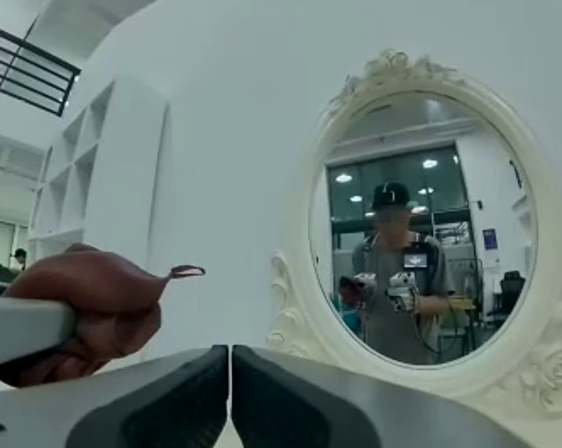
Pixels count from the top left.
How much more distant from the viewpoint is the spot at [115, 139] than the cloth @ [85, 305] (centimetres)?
About 66.3 centimeters.
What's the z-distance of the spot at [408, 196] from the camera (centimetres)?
About 53.2 centimeters.
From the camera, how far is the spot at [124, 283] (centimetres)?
About 14.1 centimeters.
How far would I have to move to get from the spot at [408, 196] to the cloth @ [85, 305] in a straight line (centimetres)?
About 57.4 centimeters.
